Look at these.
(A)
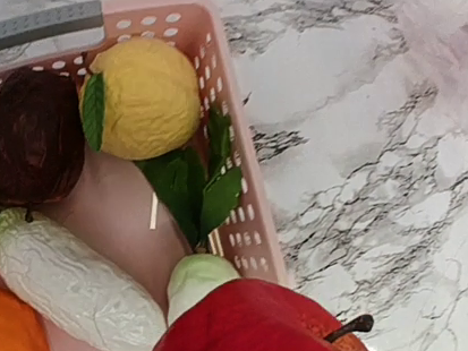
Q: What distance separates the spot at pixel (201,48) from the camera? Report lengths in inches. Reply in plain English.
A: About 9.1 inches from the camera.
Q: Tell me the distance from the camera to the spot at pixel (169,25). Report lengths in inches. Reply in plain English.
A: The camera is 8.7 inches from the spot at pixel (169,25).
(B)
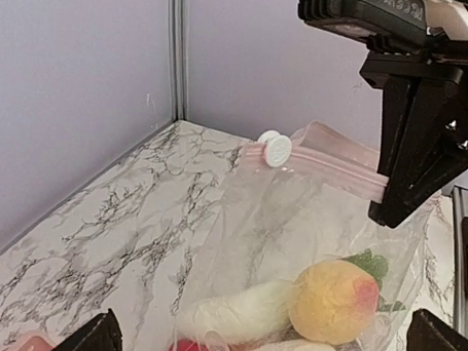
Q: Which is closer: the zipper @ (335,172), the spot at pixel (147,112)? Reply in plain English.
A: Pretty sure it's the zipper @ (335,172).
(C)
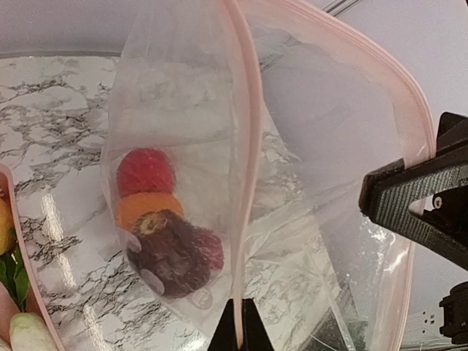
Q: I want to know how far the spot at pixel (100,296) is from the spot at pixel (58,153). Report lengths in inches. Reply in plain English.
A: approx 8.1 inches
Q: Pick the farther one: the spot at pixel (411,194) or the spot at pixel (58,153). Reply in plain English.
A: I think the spot at pixel (58,153).
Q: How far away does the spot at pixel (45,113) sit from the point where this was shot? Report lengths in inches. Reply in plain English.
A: About 11.1 inches from the camera.
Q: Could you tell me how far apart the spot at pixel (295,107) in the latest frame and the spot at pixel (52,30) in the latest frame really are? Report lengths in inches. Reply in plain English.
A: My estimate is 24.7 inches.
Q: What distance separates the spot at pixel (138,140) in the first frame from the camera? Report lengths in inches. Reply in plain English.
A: 8.2 inches from the camera.
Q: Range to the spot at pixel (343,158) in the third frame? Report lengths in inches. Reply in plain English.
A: The camera is 24.3 inches from the spot at pixel (343,158) in the third frame.
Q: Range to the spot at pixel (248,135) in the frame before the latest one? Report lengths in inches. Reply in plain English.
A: Approximately 34.5 inches.
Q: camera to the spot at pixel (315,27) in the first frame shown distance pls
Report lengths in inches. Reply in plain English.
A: It's about 12.6 inches away.
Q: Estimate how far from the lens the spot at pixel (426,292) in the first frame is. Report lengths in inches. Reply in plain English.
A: 12.1 inches from the camera.
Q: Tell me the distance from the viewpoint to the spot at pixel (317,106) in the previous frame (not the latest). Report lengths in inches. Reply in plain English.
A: Close to 29.5 inches.
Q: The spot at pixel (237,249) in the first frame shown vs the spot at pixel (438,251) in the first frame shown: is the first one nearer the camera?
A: Yes.
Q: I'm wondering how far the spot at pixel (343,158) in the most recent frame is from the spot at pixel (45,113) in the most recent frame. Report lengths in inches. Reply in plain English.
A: ~26.0 inches
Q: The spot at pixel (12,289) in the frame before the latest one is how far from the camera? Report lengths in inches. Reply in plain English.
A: It's 17.9 inches away.
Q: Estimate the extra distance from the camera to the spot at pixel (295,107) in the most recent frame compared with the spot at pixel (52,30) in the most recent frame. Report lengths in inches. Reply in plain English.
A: Around 15.7 inches, I think.
